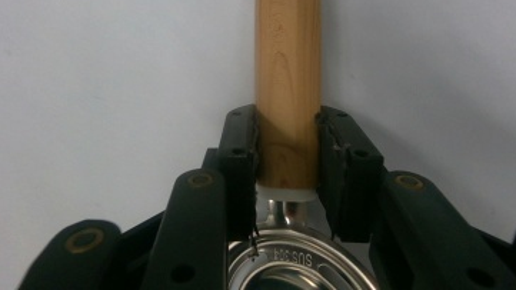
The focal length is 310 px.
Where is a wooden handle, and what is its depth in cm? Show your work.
Location: (288, 26)
Endpoints: (256, 68), (319, 68)
Size in pixels = 319 - 256 = 63 px
True size ~ 1.9 cm
Depth = focal length * true size / size in pixels = 310 * 1.9 / 63 = 9.3 cm
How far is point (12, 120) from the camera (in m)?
0.13
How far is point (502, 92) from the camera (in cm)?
10.6
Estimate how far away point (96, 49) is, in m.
0.13
